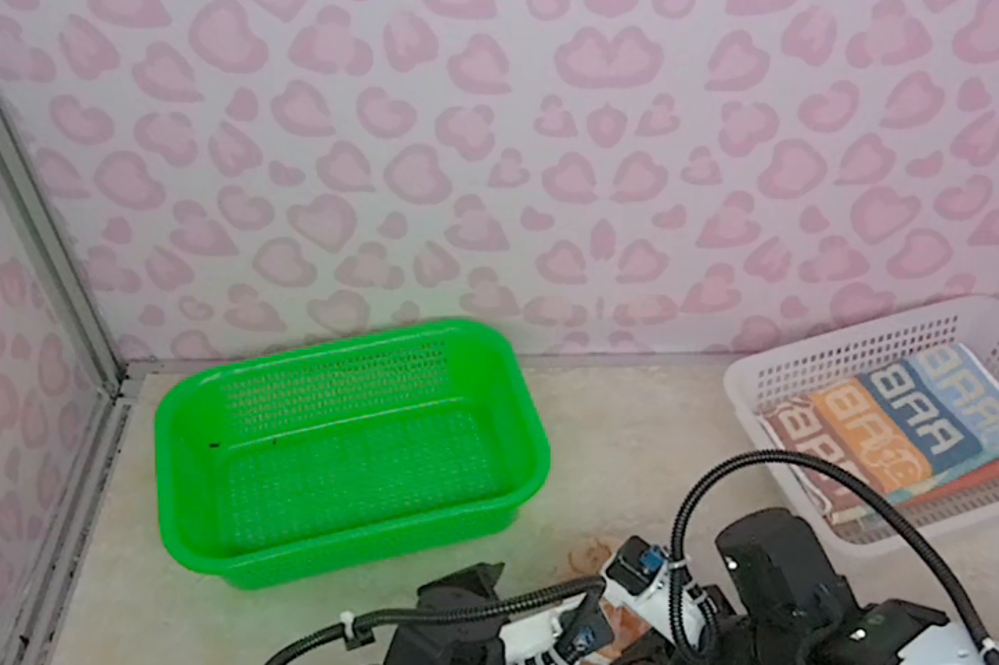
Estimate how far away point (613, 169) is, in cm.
107.2
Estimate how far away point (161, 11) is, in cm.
94.3
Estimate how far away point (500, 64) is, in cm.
99.1
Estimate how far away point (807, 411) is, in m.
1.10
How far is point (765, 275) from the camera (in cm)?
118.2
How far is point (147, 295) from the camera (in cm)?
118.9
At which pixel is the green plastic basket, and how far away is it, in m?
(273, 467), 1.136 m
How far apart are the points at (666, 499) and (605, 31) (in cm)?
47.0
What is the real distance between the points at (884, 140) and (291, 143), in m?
0.60
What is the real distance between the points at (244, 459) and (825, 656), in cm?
71.4
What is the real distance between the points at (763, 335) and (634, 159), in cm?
29.0
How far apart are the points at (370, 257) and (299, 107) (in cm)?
18.9
